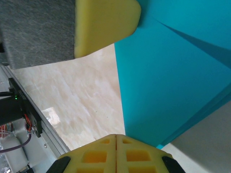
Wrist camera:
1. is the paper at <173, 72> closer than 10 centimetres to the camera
Yes
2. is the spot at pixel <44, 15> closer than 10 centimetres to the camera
Yes
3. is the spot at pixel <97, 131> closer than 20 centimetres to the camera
Yes
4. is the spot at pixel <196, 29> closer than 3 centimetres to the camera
No
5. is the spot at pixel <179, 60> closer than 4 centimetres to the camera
No
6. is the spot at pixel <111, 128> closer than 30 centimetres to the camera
Yes
